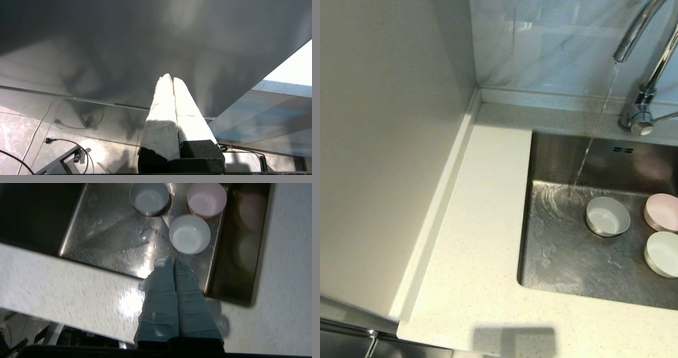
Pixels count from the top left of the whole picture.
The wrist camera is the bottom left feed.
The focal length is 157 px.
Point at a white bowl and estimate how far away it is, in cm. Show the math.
Position in the image: (189, 234)
Opposite edges: (169, 233), (210, 235)
Span in pixels = sqrt((210 - 169)^2 + (235 - 233)^2) = 41 px
True span: about 12.6 cm
Distance = focal length * true span / span in pixels = 157 * 12.6 / 41 = 48.2 cm
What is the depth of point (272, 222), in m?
0.281
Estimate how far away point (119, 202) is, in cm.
54.2
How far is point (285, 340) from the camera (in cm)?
24.5
